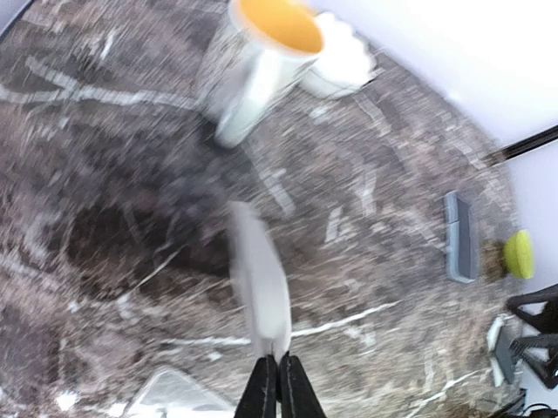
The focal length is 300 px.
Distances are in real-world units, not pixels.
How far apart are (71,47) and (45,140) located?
0.115 m

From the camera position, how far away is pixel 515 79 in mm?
501

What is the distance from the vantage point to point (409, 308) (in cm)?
34.8

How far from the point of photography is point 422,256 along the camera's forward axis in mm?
386

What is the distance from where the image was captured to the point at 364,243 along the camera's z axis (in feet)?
1.111

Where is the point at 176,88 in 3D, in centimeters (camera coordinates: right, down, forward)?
(-9.9, -12.6, 28.2)

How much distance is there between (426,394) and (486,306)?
0.781 feet

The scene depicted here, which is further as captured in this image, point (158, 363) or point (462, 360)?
point (462, 360)

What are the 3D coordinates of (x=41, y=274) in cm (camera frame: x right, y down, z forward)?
(-18.3, 5.1, 18.5)

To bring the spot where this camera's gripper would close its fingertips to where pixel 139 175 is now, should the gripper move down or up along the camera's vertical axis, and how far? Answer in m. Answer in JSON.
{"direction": "up", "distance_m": 0.085}

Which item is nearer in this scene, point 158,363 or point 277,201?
point 158,363

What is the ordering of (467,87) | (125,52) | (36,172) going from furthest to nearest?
(467,87) → (125,52) → (36,172)

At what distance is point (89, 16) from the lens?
0.829ft

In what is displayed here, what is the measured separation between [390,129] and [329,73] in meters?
0.131

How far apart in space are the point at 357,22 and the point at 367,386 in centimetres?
59.5

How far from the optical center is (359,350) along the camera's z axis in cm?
29.8

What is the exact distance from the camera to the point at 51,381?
0.164 m

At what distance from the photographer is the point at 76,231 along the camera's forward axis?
207mm

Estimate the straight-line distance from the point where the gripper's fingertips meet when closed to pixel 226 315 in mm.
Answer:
165

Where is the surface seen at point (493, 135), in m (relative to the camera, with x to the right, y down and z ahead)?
(0.659, -0.223, 0.705)

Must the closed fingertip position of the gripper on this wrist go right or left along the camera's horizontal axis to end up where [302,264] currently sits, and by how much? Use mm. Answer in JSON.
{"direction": "right", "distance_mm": 28}

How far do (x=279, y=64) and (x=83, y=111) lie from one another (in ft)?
0.607

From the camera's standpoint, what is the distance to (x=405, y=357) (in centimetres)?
32.6

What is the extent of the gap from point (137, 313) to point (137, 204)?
0.301ft

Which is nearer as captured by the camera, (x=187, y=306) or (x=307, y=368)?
(x=187, y=306)

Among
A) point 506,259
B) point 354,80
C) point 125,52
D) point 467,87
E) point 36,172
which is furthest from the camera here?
point 467,87

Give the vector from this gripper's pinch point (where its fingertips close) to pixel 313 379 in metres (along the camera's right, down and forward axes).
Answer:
(0.039, 0.115, 0.173)
